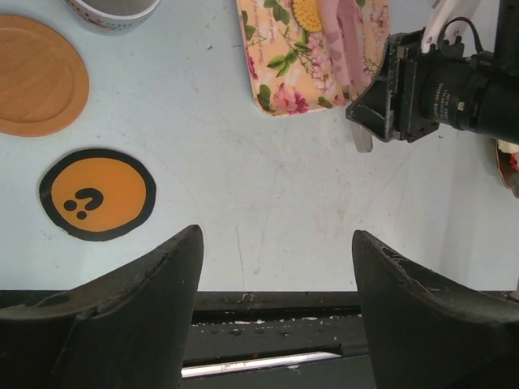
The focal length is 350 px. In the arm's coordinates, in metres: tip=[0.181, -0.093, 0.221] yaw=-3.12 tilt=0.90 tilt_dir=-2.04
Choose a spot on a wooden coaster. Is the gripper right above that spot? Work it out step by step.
Wooden coaster: pixel (14, 72)
Where the gripper would land: (161, 190)
Gap right in the image ~ -0.107 m
Gap up in the image ~ 0.096 m
Image right, in the arm's axes = (cos(yaw), sin(yaw)) = (cos(-3.12), sin(-3.12)) = (-1.000, -0.022)
Image up, in the arm's axes = (-sin(yaw), cos(yaw)) = (0.022, -1.000)
Move = gap right * image right + gap up * image up = -0.107 * (-1.000, -0.022) + 0.096 * (0.022, -1.000) = (0.109, -0.094) m
New position = tip + move = (0.181, -0.093) + (0.109, -0.094) = (0.290, -0.187) m
Length of the move = sqrt(0.109**2 + (-0.094)**2) = 0.144 m
Lined up (within 0.02 m)? 0.144 >= 0.02, so no
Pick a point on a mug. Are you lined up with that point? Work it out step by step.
Mug: pixel (109, 16)
Where the gripper would land: (161, 190)
Gap right in the image ~ -0.046 m
Gap up in the image ~ 0.122 m
Image right, in the arm's axes = (cos(yaw), sin(yaw)) = (cos(-3.12), sin(-3.12)) = (-1.000, -0.022)
Image up, in the arm's axes = (-sin(yaw), cos(yaw)) = (0.022, -1.000)
Move = gap right * image right + gap up * image up = -0.046 * (-1.000, -0.022) + 0.122 * (0.022, -1.000) = (0.049, -0.121) m
New position = tip + move = (0.181, -0.093) + (0.049, -0.121) = (0.230, -0.214) m
Length of the move = sqrt(0.049**2 + (-0.121)**2) = 0.131 m
Lined up (within 0.02 m)? 0.131 >= 0.02, so no
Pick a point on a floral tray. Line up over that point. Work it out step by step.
Floral tray: pixel (296, 88)
Where the gripper would land: (161, 190)
Gap right in the image ~ 0.153 m
Gap up in the image ~ 0.109 m
Image right, in the arm's axes = (cos(yaw), sin(yaw)) = (cos(-3.12), sin(-3.12)) = (-1.000, -0.022)
Image up, in the arm's axes = (-sin(yaw), cos(yaw)) = (0.022, -1.000)
Move = gap right * image right + gap up * image up = 0.153 * (-1.000, -0.022) + 0.109 * (0.022, -1.000) = (-0.151, -0.112) m
New position = tip + move = (0.181, -0.093) + (-0.151, -0.112) = (0.030, -0.205) m
Length of the move = sqrt((-0.151)**2 + (-0.112)**2) = 0.188 m
Lined up before moving (within 0.02 m)? 0.188 >= 0.02, so no
